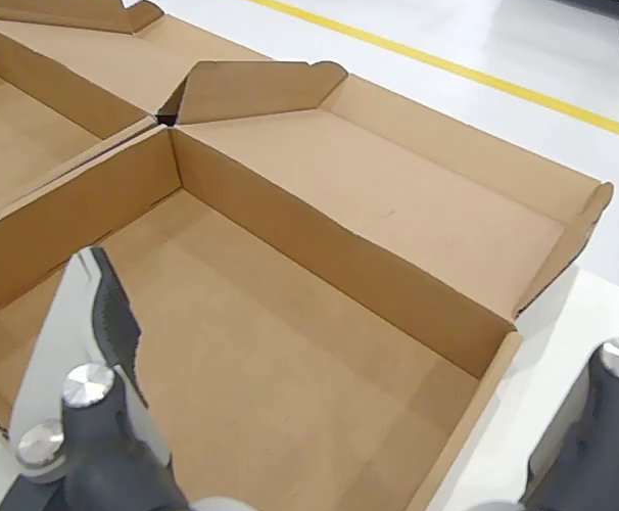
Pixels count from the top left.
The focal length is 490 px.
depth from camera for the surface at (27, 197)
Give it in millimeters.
About 373 millimeters.
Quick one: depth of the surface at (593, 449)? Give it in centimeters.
About 7 centimeters.
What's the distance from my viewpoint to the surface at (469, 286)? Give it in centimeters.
About 31 centimeters.
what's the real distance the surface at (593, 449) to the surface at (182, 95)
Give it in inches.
About 17 inches.
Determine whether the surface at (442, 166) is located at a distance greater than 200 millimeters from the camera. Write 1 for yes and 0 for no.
1
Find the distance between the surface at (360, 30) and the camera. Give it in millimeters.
About 2090 millimeters.
